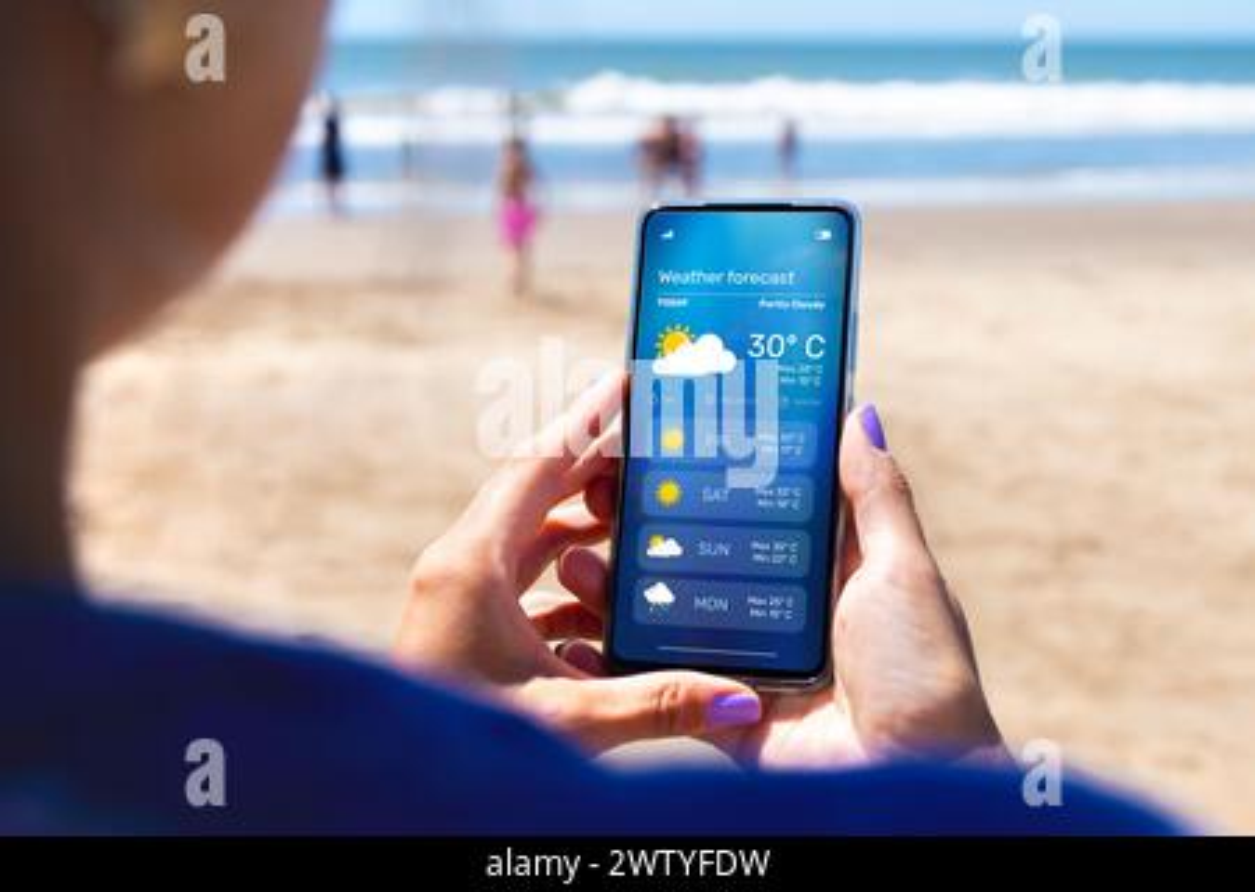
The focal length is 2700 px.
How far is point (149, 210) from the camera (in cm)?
52.0
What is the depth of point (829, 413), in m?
0.865
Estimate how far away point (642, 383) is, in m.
0.883
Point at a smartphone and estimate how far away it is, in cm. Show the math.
Pixel: (734, 441)
Edge pixels: (712, 670), (757, 207)
Apparent size = √((757 - 712)² + (670 - 207)²) = 465 px
Real size ≈ 15.2 cm
Distance from the camera = focal length · real size / apparent size = 2700 · 15.2 / 465 = 88.3 cm
